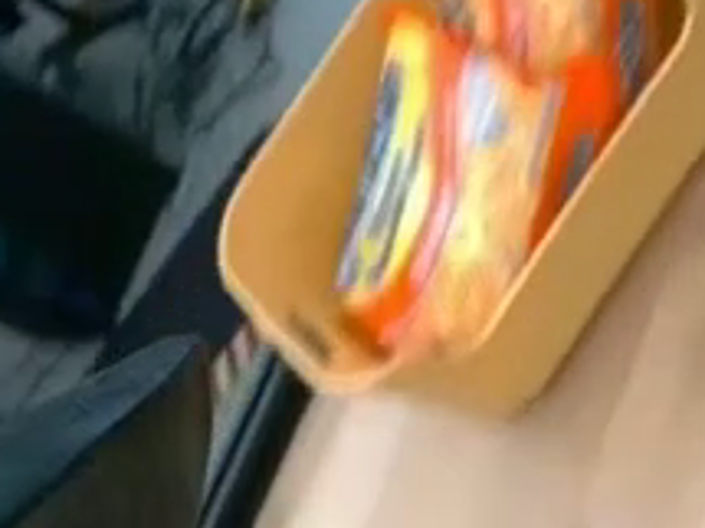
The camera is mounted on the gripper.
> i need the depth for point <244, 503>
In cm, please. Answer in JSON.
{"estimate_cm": 46.9}
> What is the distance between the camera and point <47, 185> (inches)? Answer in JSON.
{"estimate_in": 96.1}
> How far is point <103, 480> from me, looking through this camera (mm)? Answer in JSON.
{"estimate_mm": 83}
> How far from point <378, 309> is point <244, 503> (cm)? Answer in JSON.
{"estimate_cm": 11.9}
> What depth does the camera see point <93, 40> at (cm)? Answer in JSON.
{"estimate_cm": 306.6}
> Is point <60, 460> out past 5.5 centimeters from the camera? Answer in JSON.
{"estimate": true}
